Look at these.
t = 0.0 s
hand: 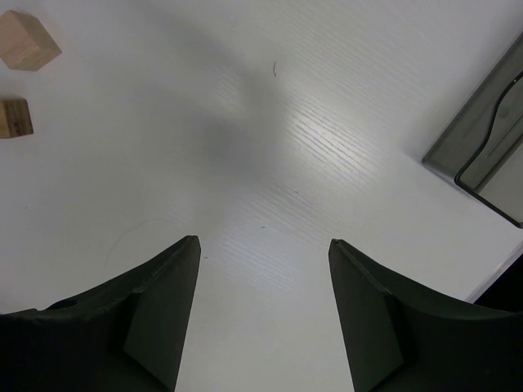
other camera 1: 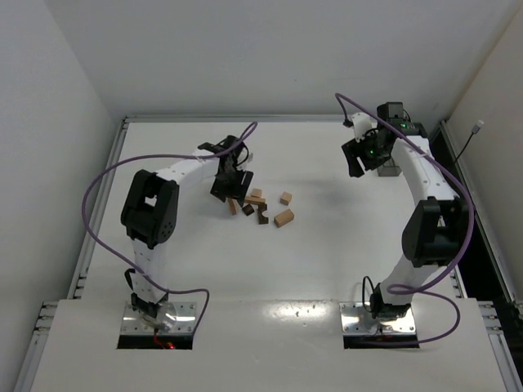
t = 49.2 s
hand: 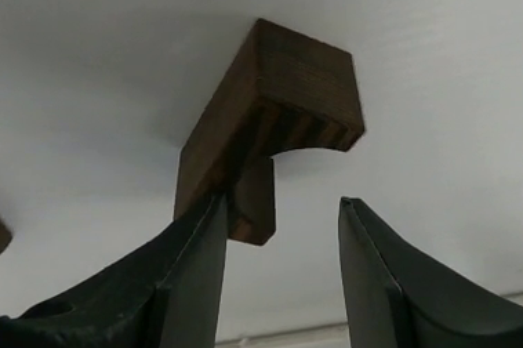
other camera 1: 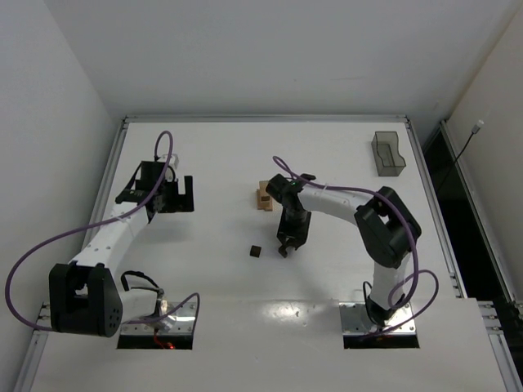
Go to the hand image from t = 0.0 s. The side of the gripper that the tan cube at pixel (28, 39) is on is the left.
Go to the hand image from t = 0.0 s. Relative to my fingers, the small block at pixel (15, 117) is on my left.
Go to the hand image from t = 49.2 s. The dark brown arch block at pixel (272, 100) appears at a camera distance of 0.127 meters.
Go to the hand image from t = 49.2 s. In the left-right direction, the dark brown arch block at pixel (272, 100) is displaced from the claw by 0.001 meters to the left.
